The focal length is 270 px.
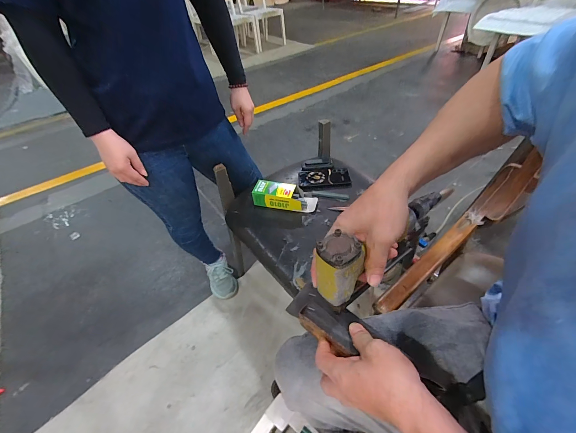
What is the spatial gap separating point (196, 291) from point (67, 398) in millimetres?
515

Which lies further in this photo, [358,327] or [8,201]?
[8,201]

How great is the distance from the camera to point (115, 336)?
3.391 feet

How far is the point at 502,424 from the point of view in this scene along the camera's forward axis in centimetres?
27.7

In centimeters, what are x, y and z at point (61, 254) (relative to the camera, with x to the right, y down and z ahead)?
(-114.1, 18.9, 135.2)

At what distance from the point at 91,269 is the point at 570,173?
1.593 meters

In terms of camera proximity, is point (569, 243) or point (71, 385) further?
point (71, 385)

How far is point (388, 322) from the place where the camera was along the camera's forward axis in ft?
1.471

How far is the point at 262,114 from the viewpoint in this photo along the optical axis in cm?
230.0

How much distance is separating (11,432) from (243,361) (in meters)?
0.728

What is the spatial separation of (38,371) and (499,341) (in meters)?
1.351

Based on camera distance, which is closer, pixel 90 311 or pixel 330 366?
pixel 330 366

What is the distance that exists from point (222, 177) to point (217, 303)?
22.18 inches

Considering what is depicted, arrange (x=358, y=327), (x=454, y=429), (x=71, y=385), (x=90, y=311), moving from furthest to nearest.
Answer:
1. (x=90, y=311)
2. (x=71, y=385)
3. (x=358, y=327)
4. (x=454, y=429)

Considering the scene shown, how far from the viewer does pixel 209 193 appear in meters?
1.619

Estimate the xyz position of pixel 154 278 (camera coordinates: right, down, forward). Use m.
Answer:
(-0.608, 0.283, 1.223)

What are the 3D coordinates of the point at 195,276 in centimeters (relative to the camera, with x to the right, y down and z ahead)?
(-41.8, 27.2, 121.0)

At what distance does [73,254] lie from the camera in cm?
135.0

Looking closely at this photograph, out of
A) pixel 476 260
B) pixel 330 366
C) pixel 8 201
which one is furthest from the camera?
pixel 8 201

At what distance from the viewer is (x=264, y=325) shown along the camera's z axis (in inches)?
39.61

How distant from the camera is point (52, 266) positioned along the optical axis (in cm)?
129.1

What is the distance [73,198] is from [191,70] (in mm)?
1487

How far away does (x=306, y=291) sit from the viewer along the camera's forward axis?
42.6 centimetres
